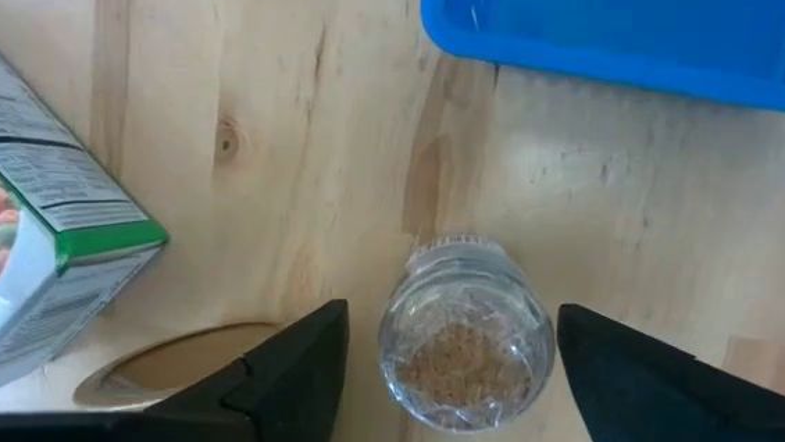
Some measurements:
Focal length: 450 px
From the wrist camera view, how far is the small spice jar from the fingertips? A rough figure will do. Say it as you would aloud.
twenty millimetres

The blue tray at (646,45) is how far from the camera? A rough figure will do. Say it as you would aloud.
one hundred thirty-one millimetres

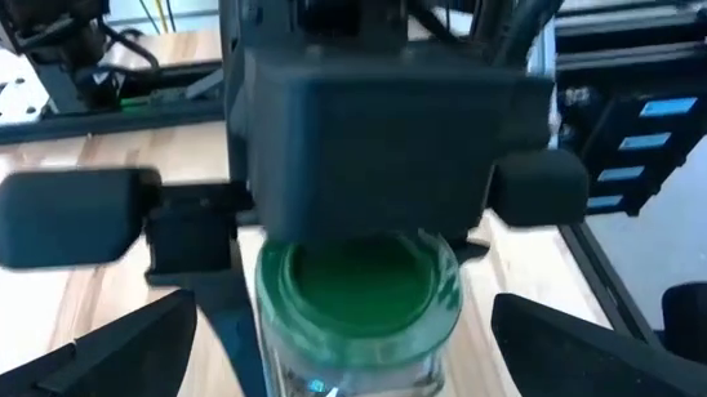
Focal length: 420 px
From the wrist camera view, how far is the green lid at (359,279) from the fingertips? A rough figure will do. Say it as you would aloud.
thirty millimetres

